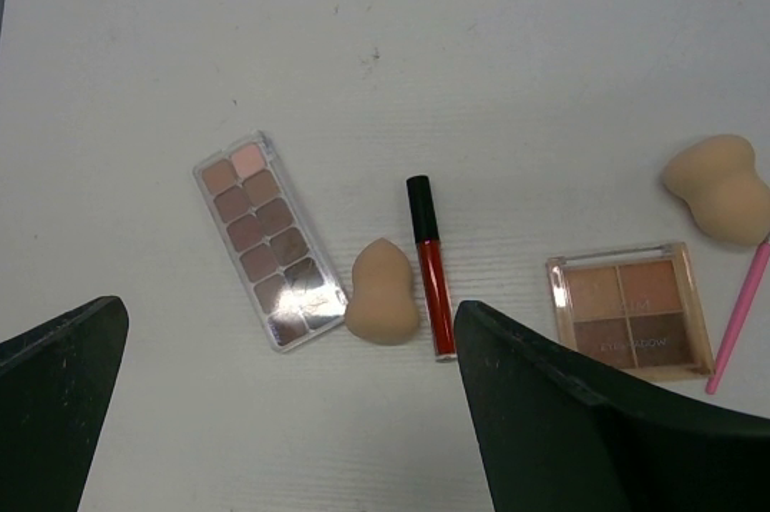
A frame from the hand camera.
- Which direction in the camera image, left or right, would you advise sending the gripper so it ends up farther from the red lipstick?
a: right b: left
- b
- Suppose a bug flipped the camera feed horizontally. Would the red lipstick then show up to the left or right of the long eyeshadow palette @ 292,283?
a: right b: left
- b
- If a finger tracing straight across the picture must touch the long eyeshadow palette @ 292,283 before the square palette @ 626,302, does it start from the left or right?
a: right b: left
- b
- Would a line sliding down from the top of the photo reach the square palette @ 626,302 before the red lipstick?
a: yes b: no
- b
- If this photo were placed immediately to the right of another photo, would the square palette @ 626,302 be closer to the join than to this photo's outer edge?
a: no b: yes
- a
